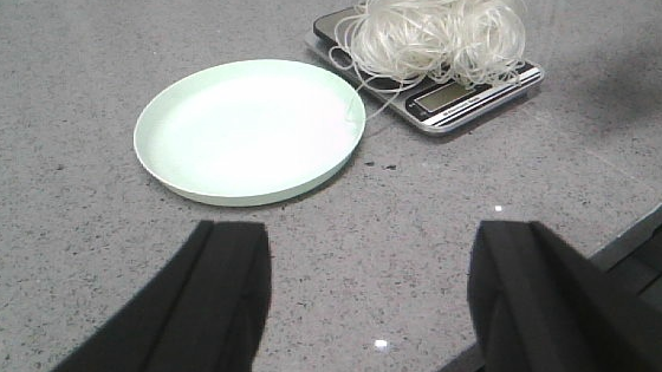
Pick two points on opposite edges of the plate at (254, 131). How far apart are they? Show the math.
Physical size ≈ 17.8 cm
Edges: (134, 144), (364, 121)
Size in the image = √((364 − 134)² + (144 − 121)²) = 231 px
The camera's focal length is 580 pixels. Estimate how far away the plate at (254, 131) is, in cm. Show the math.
Distance = focal length × physical size ÷ size in the image = 580 × 17.8 ÷ 231 = 44.7 cm
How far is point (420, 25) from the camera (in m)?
0.48
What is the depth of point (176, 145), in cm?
46.7
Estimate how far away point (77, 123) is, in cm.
49.9
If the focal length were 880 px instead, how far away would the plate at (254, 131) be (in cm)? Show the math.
Distance = focal length × physical size ÷ size in the image = 880 × 17.8 ÷ 231 = 67.8 cm
